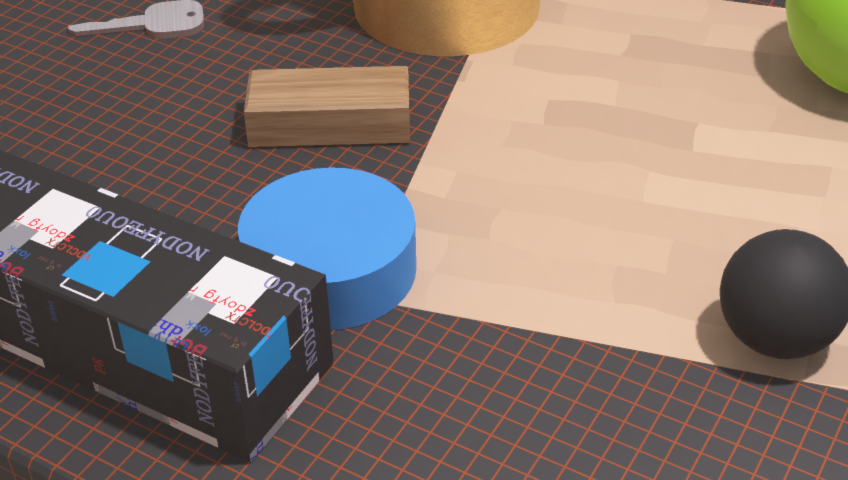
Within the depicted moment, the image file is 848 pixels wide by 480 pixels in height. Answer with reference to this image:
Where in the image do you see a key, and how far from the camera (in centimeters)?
(153, 21), 55.3 centimeters

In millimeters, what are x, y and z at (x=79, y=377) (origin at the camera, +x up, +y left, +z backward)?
(-42, 106, -397)

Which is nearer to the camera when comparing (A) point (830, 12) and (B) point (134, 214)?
(B) point (134, 214)

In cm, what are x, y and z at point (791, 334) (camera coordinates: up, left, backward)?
(-2.8, -10.8, -38.1)

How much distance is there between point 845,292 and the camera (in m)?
0.382

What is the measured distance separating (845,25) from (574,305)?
151 mm

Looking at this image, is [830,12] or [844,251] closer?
[844,251]

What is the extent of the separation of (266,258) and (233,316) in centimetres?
2.5

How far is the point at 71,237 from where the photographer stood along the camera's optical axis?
392 millimetres

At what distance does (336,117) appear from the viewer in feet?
1.576

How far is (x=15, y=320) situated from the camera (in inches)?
15.59

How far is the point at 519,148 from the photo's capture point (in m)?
0.487

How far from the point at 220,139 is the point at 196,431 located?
149 mm

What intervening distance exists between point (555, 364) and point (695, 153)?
12.3 centimetres

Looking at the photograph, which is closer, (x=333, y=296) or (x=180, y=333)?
(x=180, y=333)

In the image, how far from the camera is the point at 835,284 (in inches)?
14.95

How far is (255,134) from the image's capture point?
484 millimetres

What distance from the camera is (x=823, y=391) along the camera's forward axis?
39.4 centimetres

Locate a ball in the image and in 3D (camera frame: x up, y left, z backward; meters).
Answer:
[785, 294], at (-0.016, -0.106, -0.378)
